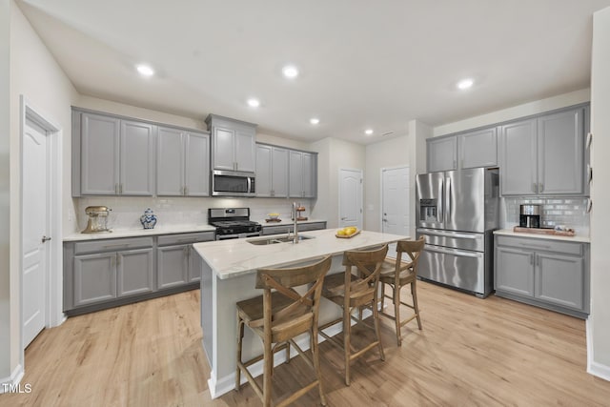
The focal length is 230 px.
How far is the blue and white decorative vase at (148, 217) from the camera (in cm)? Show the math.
Edges: (148, 207), (148, 229)
Physical size ≈ 31.4 cm
Apparent size = 229 - 207 = 22 px
Depth = focal length · physical size / apparent size = 230 · 31.4 / 22 = 328.3 cm
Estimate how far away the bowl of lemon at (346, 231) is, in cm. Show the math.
Edges: (335, 234), (360, 231)
Physical size ≈ 28.3 cm
Apparent size = √((360 - 335)² + (234 - 231)²) = 25 px
Depth = focal length · physical size / apparent size = 230 · 28.3 / 25 = 260.4 cm
